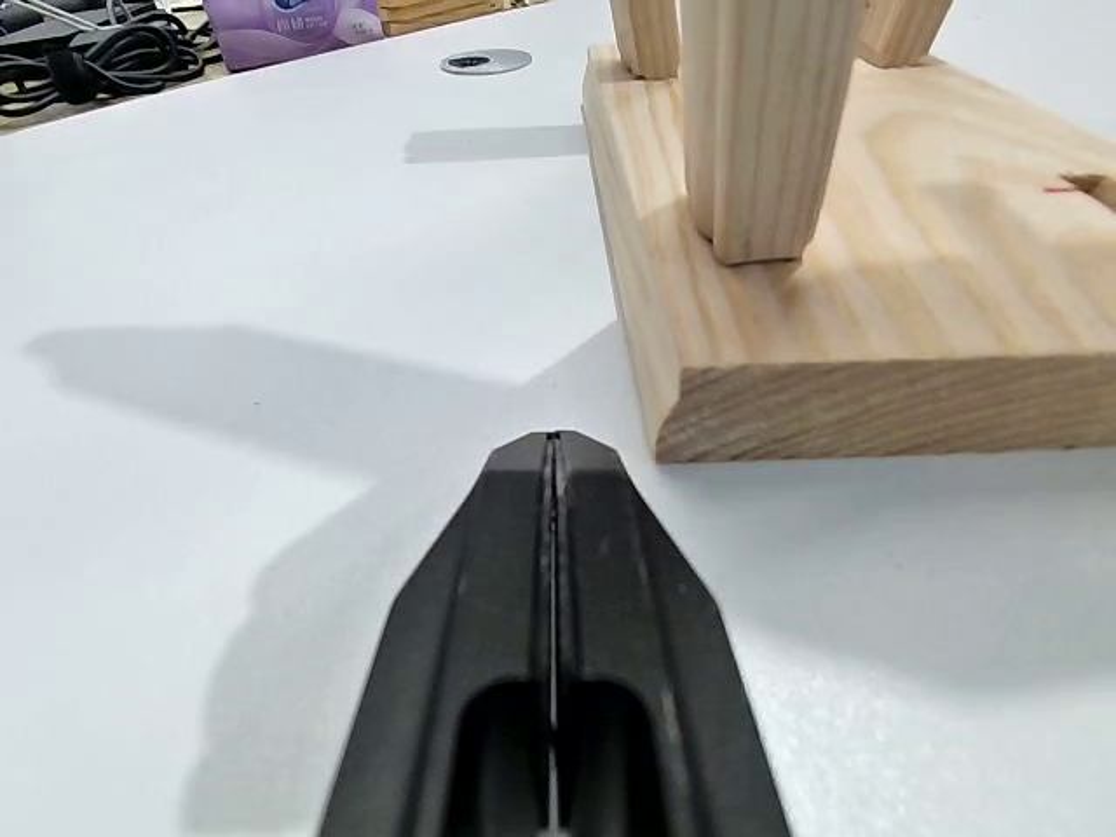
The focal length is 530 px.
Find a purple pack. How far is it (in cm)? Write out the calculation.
Pixel: (257, 34)
Opposite edges: (217, 35), (382, 35)
Span in pixels = 382 - 217 = 165 px
Actual span ≈ 11.7 cm
Distance = focal length * actual span / span in pixels = 530 * 11.7 / 165 = 37.6 cm
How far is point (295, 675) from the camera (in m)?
0.090
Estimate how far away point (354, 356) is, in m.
0.149
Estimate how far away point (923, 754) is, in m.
0.078
